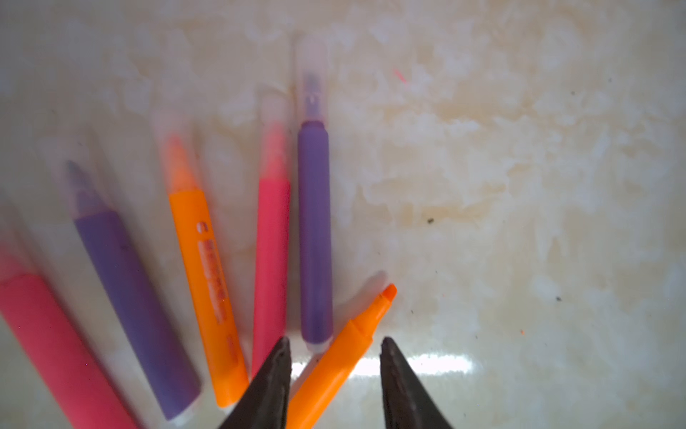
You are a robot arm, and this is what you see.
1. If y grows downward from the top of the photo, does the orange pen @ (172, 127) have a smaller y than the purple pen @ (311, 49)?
no
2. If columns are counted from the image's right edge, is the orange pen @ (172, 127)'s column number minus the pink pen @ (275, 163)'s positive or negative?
positive
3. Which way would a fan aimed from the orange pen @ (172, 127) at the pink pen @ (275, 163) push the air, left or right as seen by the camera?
right
